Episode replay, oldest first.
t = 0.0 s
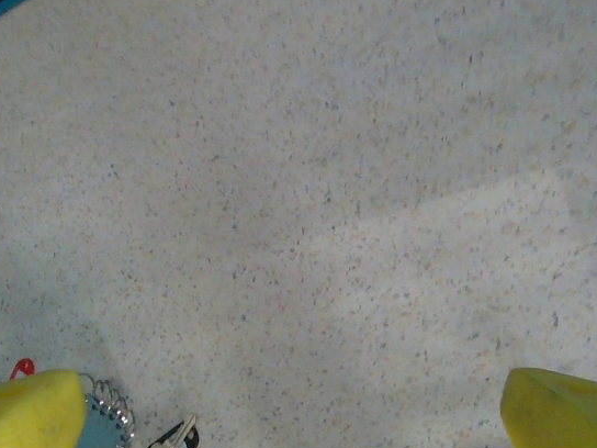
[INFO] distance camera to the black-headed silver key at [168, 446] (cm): 30.1
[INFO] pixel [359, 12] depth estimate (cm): 32.6
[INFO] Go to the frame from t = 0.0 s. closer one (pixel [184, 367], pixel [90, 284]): pixel [184, 367]
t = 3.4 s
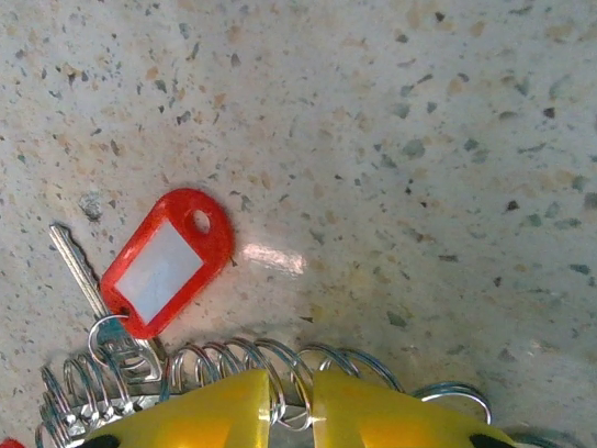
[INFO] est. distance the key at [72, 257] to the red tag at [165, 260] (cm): 3.8
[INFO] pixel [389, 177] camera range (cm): 7.9
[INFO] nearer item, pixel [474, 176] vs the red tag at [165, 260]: pixel [474, 176]
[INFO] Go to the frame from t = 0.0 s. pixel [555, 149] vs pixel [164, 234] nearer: pixel [555, 149]
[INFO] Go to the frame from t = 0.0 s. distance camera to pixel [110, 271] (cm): 35.6
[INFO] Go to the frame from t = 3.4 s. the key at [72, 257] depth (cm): 12.1
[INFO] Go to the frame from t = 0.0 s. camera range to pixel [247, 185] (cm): 32.7
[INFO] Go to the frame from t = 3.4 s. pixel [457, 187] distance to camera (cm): 7.5
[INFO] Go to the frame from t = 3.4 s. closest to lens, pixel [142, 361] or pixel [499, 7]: pixel [499, 7]
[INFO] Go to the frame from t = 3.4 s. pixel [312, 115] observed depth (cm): 8.1
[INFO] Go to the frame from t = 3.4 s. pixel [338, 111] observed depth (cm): 7.9
